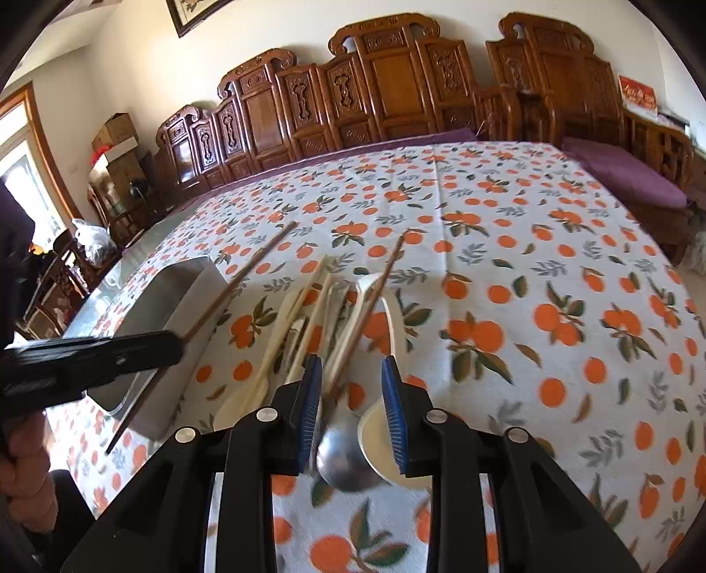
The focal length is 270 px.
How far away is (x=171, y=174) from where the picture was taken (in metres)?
1.52

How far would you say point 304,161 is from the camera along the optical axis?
1161 millimetres

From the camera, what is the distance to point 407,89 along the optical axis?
92.4 centimetres

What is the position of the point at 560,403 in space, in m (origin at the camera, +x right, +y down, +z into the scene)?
(0.133, 0.068, 0.125)

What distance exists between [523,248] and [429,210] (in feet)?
0.44

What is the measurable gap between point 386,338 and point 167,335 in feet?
0.50

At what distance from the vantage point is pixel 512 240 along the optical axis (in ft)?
0.79

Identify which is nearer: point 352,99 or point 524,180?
point 524,180

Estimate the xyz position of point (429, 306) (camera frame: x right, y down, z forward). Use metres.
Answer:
(0.064, 0.008, 0.215)

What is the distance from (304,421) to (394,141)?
3.901 ft

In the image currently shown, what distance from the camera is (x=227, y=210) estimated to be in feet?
1.92

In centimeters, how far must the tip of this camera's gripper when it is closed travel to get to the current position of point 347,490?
7.7

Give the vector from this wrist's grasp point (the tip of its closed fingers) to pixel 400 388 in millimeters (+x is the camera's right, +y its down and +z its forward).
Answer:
(17, -2, -32)

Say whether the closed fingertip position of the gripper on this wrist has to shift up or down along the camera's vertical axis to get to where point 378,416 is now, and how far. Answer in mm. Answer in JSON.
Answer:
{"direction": "down", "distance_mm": 24}

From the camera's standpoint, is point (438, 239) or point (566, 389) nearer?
point (566, 389)

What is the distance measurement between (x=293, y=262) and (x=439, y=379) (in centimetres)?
22.1

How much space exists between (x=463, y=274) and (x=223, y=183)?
1.66 metres

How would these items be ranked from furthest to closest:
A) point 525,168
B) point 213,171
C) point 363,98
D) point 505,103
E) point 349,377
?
point 213,171 → point 363,98 → point 505,103 → point 525,168 → point 349,377

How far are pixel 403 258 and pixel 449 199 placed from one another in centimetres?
13.8

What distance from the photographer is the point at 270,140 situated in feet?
4.04

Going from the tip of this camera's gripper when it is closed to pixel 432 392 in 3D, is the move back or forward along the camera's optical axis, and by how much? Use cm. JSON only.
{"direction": "forward", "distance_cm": 3.4}

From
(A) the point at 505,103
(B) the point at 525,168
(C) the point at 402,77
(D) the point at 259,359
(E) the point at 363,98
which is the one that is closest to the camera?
(D) the point at 259,359

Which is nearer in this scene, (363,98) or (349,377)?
(349,377)

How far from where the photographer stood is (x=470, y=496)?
0.05m

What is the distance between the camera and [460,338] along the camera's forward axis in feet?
0.61

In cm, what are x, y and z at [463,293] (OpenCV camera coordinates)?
(9.4, -0.3, 21.4)

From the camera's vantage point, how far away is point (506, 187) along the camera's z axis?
322mm
